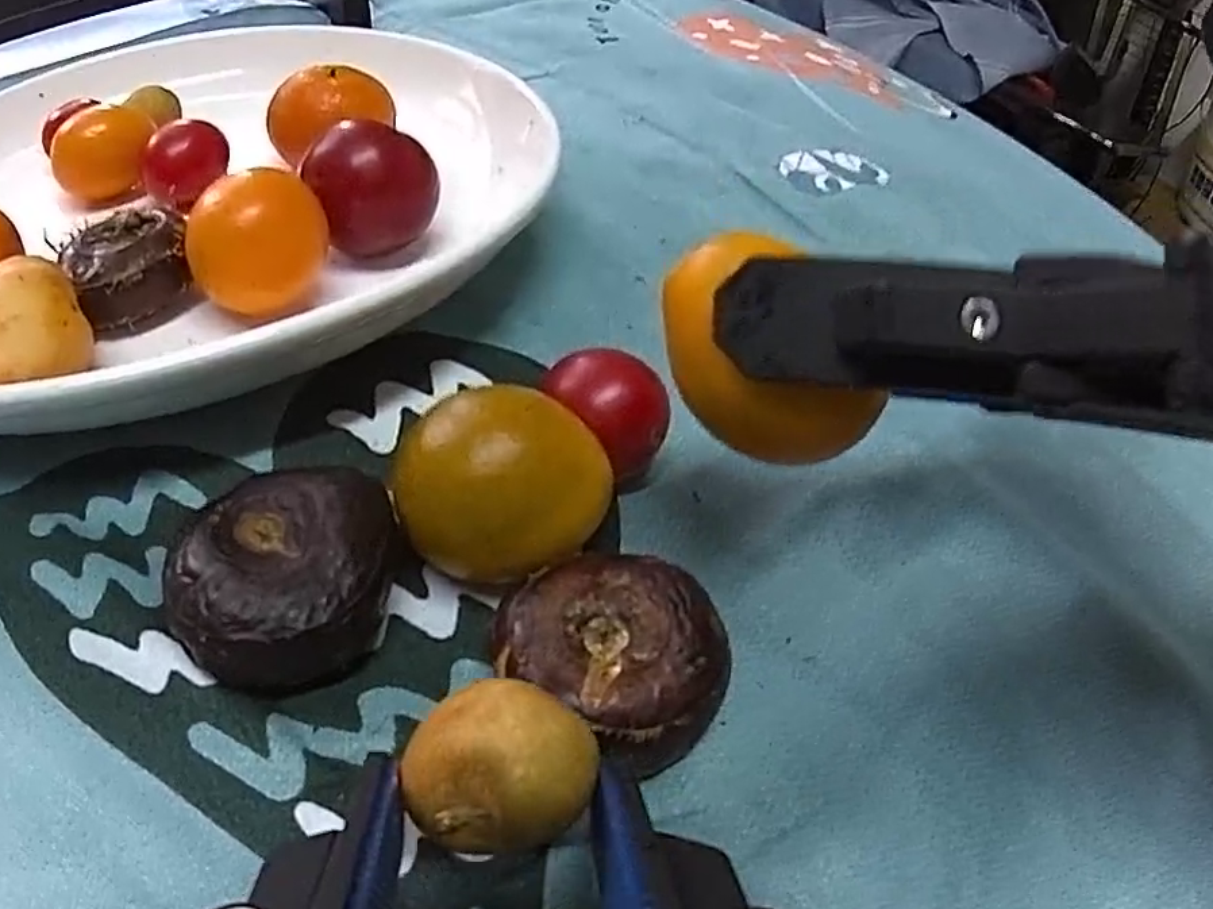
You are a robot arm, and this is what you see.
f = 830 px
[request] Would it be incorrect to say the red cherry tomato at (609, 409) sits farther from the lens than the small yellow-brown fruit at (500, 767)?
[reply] No
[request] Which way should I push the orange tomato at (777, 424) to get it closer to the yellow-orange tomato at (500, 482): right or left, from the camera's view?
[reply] Left
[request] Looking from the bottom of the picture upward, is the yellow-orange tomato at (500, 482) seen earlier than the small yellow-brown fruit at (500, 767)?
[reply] No
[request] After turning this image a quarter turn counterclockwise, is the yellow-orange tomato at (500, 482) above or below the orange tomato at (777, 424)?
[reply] Below
